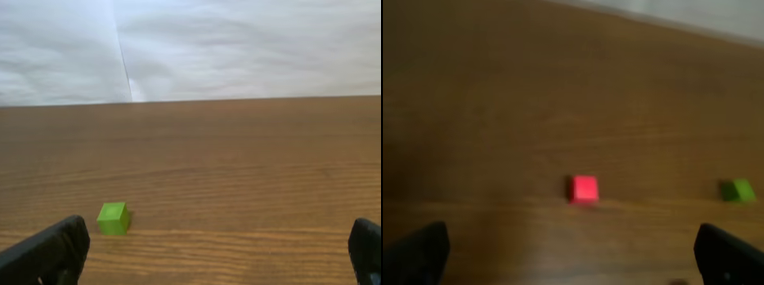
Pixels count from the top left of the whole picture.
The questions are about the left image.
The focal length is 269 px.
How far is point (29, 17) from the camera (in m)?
0.553
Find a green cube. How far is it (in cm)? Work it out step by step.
Location: (113, 218)
Edge pixels: (97, 218), (129, 218)
Apparent span = 129 - 97 = 32 px
Actual span ≈ 3.6 cm
Depth = focal length × actual span / apparent span = 269 × 3.6 / 32 = 30.3 cm
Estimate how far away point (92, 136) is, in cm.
52.0
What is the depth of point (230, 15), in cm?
53.9
